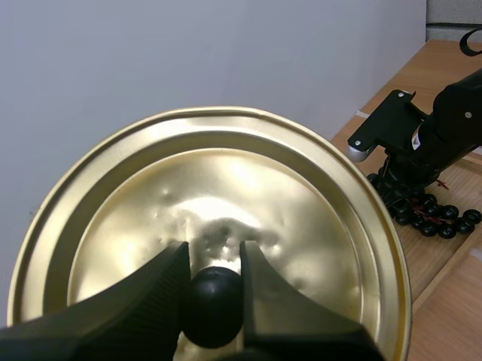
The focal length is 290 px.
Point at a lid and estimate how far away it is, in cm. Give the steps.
Pixel: (213, 178)
Endpoints: (40, 208), (398, 241)
Apparent span = sqrt((398 - 40)^2 + (241 - 208)^2) = 360 px
True span ≈ 16.0 cm
Depth = focal length * true span / apparent span = 290 * 16.0 / 360 = 12.9 cm
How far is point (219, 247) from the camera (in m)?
0.14
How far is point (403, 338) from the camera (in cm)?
12.2
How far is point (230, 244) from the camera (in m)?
0.14
